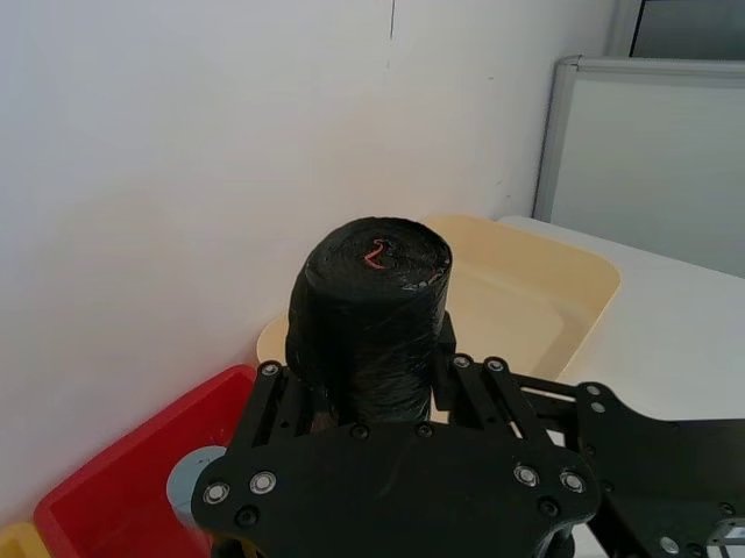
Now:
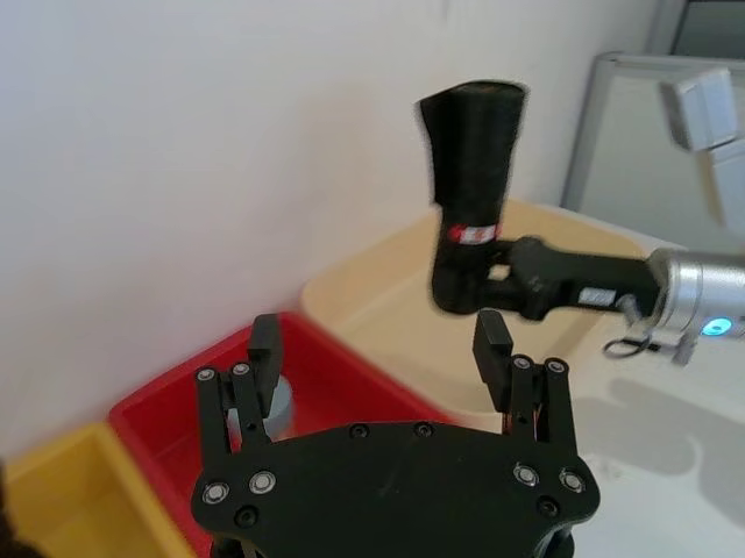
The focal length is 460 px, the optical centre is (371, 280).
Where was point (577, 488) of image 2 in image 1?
on the gripper
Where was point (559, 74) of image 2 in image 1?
[520, 83]
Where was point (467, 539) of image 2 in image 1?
on the gripper
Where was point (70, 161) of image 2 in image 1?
out of view
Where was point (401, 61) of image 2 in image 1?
[348, 84]
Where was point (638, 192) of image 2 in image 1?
[608, 197]
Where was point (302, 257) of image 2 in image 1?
[254, 304]
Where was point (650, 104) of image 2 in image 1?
[613, 107]
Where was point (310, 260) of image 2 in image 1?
[263, 306]
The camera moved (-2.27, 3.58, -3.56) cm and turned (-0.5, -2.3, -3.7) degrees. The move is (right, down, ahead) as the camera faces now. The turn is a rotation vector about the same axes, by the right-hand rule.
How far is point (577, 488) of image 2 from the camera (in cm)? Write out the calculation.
Match in image 1: it moves with the camera, so can't triangulate
Estimated depth ≈ 10.2 cm
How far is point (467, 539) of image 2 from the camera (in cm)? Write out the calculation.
Match in image 1: it moves with the camera, so can't triangulate
Estimated depth ≈ 9.2 cm
